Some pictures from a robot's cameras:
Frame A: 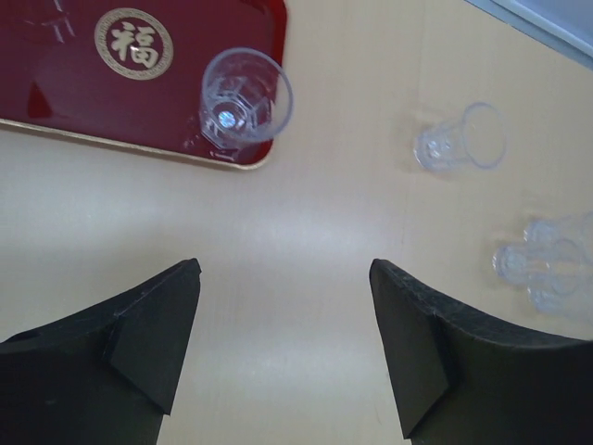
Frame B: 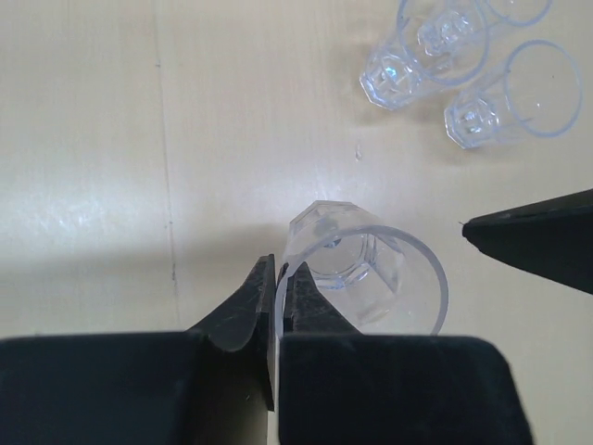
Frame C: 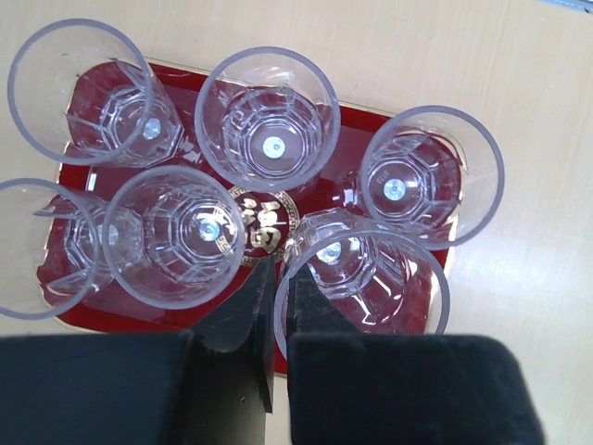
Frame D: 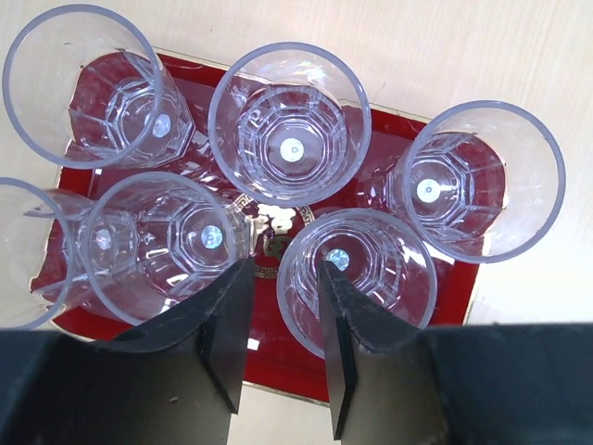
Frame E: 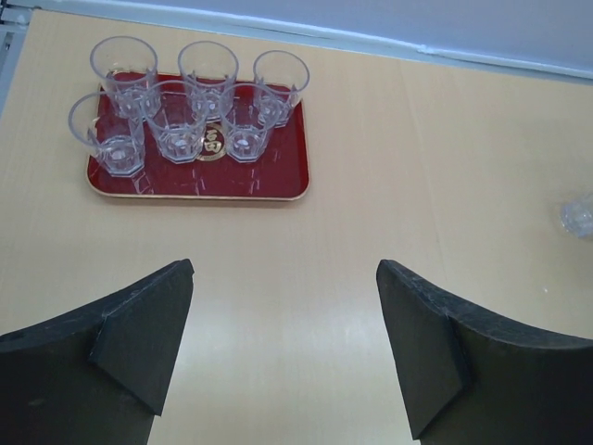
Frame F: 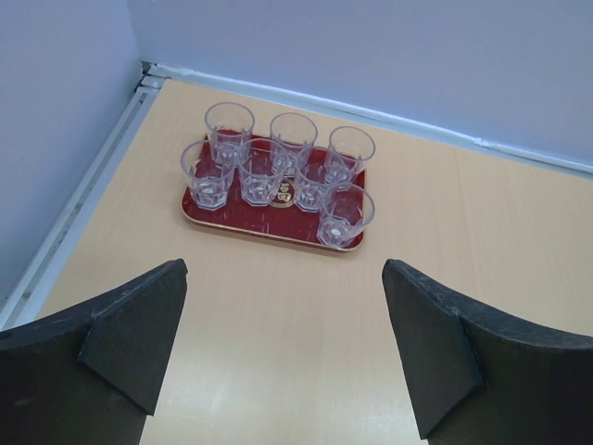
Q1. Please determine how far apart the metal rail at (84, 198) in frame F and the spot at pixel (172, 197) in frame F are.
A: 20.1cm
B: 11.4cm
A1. B

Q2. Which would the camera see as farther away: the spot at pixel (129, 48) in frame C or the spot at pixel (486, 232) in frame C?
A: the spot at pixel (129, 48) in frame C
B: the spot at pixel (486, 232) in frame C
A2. B

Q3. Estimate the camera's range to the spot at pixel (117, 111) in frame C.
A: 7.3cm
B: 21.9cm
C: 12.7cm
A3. B

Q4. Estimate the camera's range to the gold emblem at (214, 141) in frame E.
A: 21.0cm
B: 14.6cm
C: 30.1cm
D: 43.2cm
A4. D

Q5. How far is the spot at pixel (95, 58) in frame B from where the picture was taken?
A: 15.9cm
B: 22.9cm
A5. B

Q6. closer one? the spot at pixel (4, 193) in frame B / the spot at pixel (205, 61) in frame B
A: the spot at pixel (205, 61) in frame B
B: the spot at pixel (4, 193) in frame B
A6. B

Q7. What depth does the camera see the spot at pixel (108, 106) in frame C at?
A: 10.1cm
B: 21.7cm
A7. B

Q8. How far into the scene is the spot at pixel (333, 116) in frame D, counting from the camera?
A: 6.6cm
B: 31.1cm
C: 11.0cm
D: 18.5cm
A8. D

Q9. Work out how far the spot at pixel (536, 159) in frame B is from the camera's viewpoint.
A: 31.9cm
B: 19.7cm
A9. A

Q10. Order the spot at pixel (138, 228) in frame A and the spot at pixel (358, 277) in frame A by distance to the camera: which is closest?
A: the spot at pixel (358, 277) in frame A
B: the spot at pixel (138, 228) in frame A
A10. B

